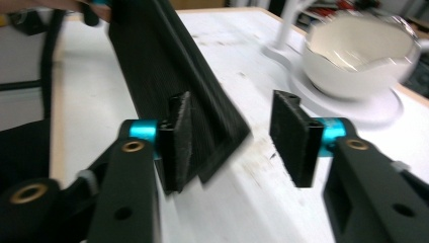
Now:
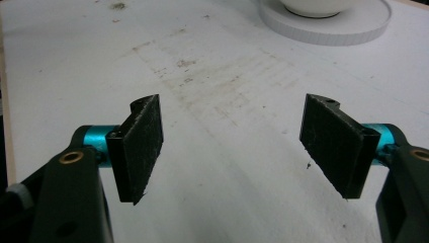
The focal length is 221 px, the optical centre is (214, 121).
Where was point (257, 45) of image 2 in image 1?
hidden
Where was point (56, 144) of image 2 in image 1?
hidden
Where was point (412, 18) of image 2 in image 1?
[418, 116]
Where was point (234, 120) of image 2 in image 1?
[257, 181]
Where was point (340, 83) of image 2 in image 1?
hidden
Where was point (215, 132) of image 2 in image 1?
[239, 188]
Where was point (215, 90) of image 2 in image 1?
[243, 148]
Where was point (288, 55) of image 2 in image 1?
hidden
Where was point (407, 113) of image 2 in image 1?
hidden
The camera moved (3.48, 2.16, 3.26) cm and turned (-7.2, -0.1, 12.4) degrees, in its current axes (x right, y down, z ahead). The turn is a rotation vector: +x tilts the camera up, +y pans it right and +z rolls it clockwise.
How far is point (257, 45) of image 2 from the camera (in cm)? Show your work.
Same point in image 1: hidden, so can't triangulate
Depth ~ 26.6 cm
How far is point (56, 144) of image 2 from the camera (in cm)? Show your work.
Same point in image 1: hidden, so can't triangulate
Depth ~ 18.4 cm
